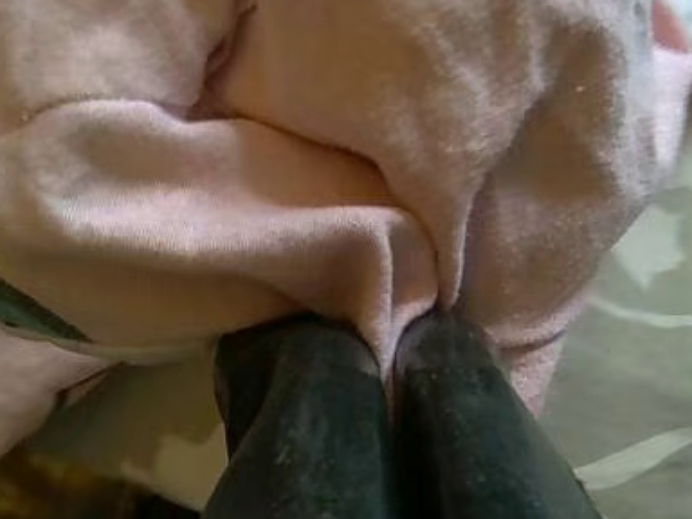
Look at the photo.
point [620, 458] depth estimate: 252 millimeters.
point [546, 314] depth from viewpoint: 104 millimeters.
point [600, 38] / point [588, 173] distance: 17 millimeters.
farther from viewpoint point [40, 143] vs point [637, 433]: Point [637, 433].
